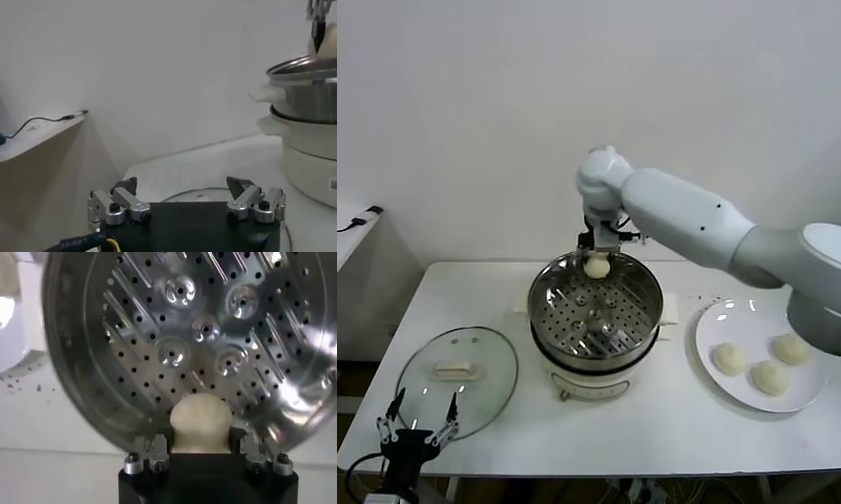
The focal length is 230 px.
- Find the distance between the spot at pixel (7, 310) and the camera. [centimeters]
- ~41.0 cm
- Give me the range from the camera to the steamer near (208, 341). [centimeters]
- ~26.9 cm
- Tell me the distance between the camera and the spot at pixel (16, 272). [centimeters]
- ~38.0 cm
